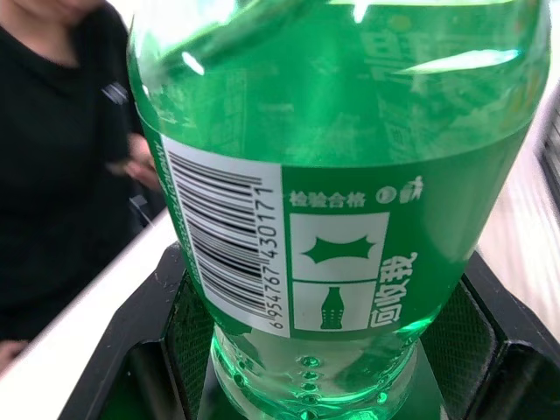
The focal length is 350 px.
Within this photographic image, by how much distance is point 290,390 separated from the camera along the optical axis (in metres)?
0.072

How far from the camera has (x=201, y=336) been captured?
0.074 m

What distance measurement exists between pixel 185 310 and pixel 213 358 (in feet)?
0.076

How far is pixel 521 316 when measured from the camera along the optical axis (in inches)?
2.38

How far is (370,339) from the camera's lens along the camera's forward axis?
2.47 inches

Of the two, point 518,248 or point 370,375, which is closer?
point 370,375

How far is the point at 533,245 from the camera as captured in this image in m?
0.264

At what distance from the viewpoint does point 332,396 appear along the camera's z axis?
0.073 meters

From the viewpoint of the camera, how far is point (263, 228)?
5.1cm

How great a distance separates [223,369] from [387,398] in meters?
0.039

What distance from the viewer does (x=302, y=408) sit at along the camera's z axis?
75mm

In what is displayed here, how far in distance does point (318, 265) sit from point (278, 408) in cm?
4.4

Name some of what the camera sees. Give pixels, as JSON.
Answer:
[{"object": "green bottle", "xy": [341, 192]}]

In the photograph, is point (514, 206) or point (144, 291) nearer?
point (144, 291)

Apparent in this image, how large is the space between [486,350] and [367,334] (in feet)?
0.069

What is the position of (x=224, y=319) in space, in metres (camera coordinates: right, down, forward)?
(-0.010, 0.020, 0.064)

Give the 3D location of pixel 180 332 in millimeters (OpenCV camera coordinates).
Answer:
(-18, 22, 64)
